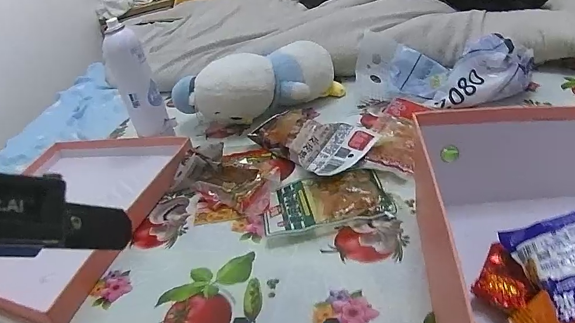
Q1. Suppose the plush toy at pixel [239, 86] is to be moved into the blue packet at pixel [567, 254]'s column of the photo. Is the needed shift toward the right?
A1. Yes

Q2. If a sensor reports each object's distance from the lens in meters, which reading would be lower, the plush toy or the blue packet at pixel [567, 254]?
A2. The blue packet

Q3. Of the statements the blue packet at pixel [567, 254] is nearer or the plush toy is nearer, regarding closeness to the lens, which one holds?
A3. The blue packet is nearer

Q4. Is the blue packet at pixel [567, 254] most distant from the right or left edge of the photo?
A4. Left

